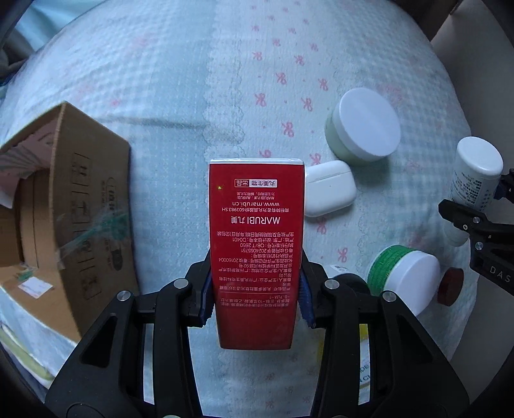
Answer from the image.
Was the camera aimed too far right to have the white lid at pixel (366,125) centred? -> no
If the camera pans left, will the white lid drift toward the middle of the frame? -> no
